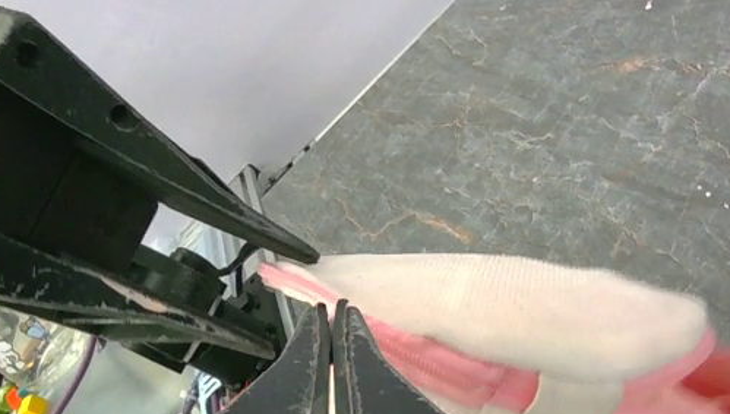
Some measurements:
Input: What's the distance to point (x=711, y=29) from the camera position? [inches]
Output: Approximately 17.0in.
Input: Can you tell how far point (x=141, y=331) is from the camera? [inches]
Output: Approximately 9.0in.
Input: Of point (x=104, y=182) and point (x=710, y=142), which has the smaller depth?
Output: Point (x=104, y=182).
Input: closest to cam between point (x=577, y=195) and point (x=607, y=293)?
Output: Point (x=607, y=293).
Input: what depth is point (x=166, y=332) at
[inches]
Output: Approximately 8.8in.
